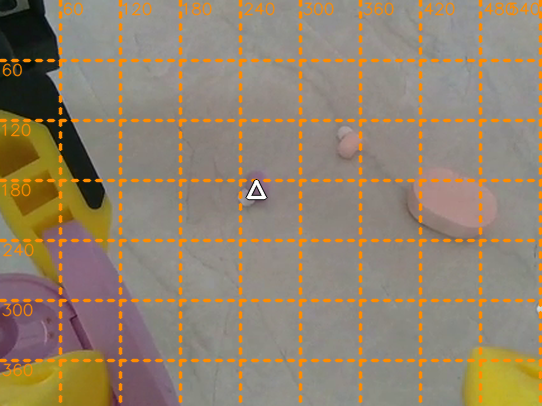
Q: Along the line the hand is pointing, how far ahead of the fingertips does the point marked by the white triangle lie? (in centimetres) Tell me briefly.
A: Roughly 25.4 cm.
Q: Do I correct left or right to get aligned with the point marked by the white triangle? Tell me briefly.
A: Left, as far as I can tell.
